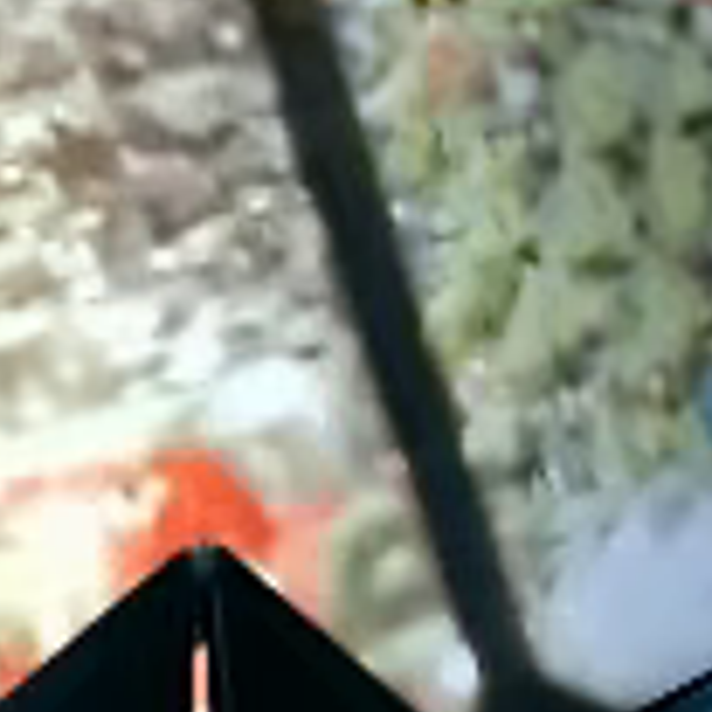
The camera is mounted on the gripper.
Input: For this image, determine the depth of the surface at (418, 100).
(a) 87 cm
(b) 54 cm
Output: (b)
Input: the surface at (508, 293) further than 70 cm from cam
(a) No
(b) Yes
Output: (a)
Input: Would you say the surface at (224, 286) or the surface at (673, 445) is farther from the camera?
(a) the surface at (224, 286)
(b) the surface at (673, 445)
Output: (b)
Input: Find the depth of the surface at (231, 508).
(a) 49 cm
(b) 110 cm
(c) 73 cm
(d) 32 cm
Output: (a)
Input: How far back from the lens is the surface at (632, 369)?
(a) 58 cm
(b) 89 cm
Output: (a)
